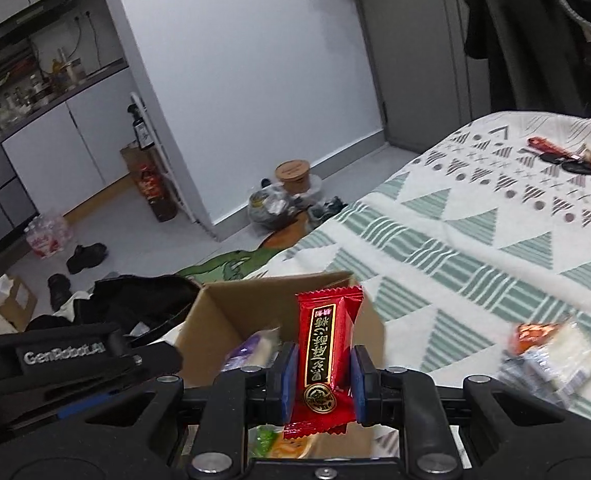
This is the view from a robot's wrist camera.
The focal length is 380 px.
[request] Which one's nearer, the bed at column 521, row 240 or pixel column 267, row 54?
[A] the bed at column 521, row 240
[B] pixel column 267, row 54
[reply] [A]
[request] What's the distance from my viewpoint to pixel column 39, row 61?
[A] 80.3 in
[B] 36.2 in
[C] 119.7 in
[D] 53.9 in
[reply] [A]
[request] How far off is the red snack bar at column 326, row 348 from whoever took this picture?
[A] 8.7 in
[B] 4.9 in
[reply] [B]
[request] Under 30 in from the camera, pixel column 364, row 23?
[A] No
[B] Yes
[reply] [A]
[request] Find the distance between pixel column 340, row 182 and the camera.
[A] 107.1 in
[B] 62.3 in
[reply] [B]
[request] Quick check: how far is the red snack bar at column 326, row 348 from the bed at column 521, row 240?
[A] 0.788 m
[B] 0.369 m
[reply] [B]
